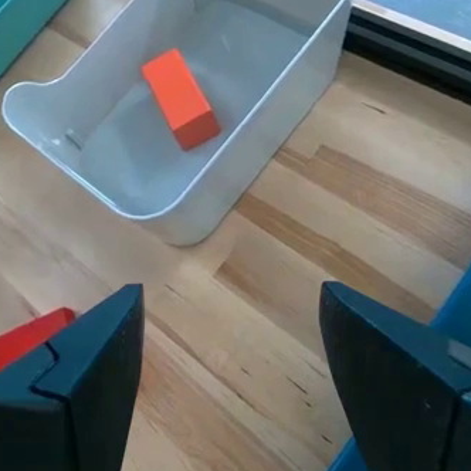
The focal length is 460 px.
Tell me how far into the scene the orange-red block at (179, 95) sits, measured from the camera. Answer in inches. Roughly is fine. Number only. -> 12
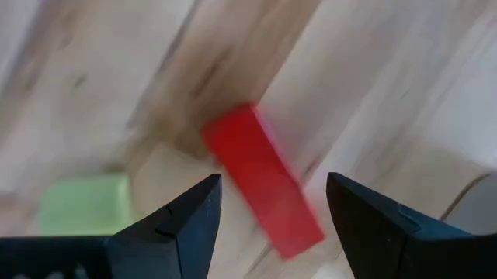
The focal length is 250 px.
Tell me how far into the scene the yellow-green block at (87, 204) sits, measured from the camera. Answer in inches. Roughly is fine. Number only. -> 4
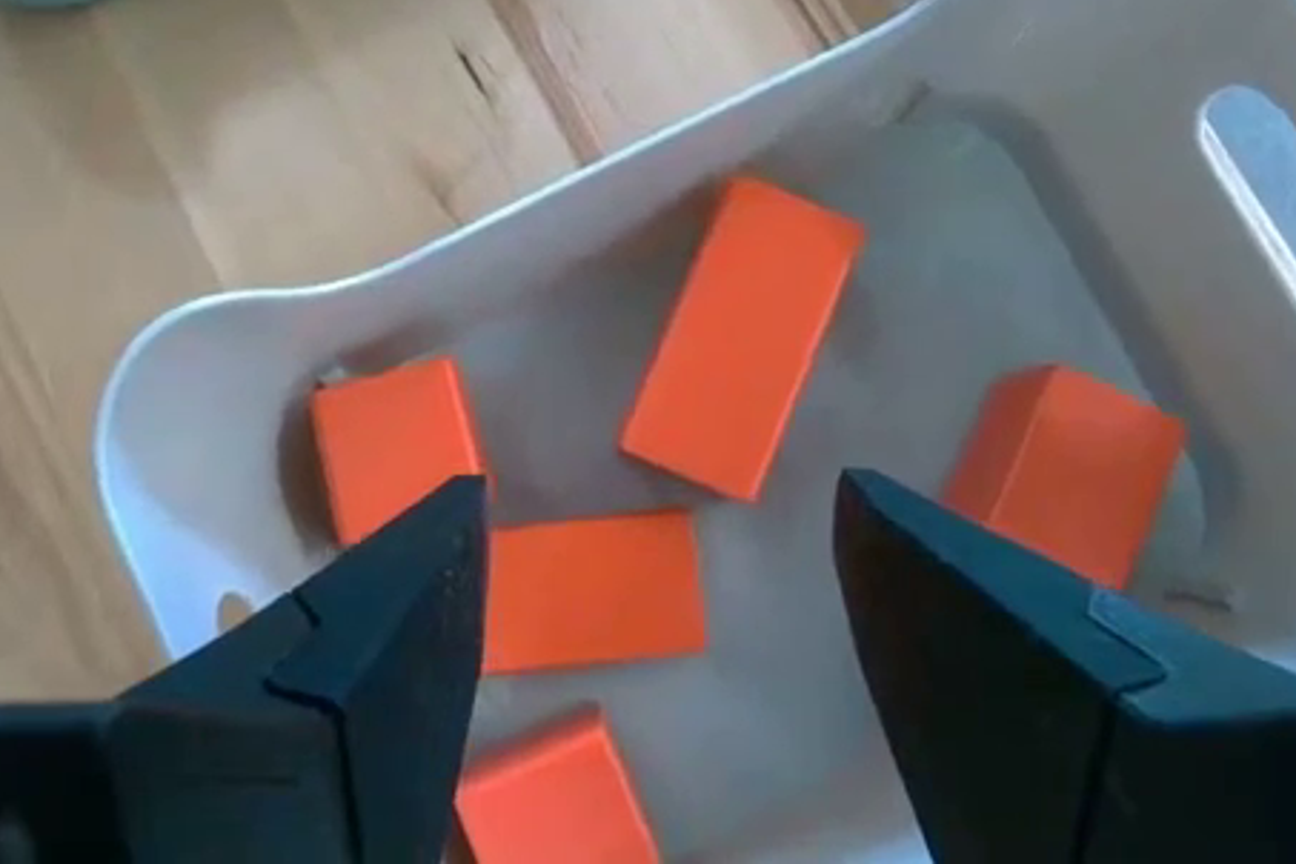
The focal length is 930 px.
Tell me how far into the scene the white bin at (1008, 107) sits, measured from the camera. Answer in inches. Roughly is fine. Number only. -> 8
